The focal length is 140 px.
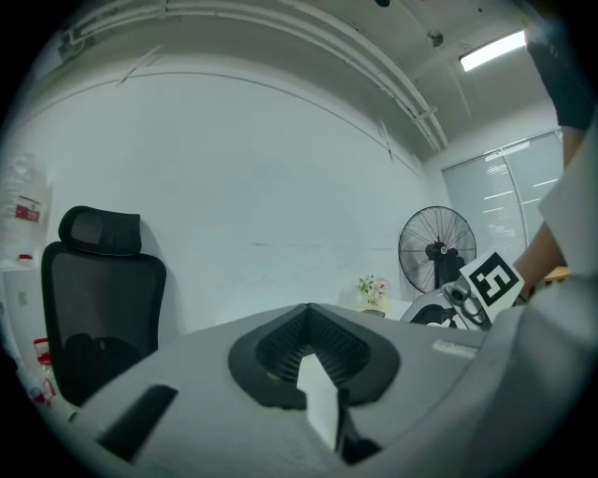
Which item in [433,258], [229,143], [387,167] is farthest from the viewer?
[387,167]

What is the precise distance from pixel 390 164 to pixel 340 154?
0.732 m

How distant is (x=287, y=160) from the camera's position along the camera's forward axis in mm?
671

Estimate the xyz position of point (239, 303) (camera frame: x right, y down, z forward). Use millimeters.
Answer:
(-243, 262, 495)

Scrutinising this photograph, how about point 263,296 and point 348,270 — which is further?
point 348,270

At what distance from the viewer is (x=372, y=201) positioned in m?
0.941

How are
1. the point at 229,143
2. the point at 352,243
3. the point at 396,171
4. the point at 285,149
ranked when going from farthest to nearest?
the point at 396,171 → the point at 352,243 → the point at 285,149 → the point at 229,143

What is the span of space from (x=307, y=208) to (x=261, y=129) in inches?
19.70

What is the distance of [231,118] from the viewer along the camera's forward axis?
0.557 m

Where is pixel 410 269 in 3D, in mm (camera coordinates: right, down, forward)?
(926, 276, 1014)

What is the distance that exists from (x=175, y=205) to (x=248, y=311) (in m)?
0.504

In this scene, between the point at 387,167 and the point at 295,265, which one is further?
the point at 387,167

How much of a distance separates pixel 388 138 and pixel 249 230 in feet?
6.047

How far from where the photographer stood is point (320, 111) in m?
0.857

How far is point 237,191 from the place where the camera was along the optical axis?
0.546m

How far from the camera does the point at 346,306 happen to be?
715mm

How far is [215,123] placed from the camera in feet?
1.701

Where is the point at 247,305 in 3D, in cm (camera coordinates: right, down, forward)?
(-21.7, 27.3, 50.7)

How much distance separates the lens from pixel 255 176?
23.11 inches

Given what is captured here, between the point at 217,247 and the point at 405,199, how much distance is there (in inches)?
64.84

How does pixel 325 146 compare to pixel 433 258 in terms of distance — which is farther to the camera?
pixel 433 258

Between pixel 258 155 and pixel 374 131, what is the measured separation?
4.543 feet

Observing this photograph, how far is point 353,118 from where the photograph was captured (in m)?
1.062
